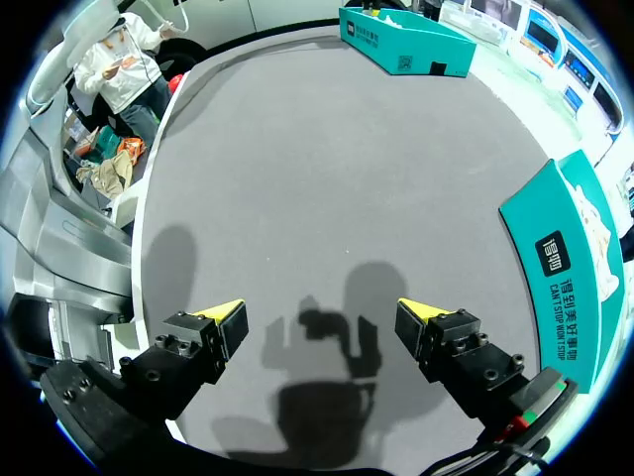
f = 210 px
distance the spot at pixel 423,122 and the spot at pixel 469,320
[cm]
37.7
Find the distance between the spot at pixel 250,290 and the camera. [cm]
24.3
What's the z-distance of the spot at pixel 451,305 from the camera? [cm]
21.2
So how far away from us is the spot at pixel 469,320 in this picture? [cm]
6.7
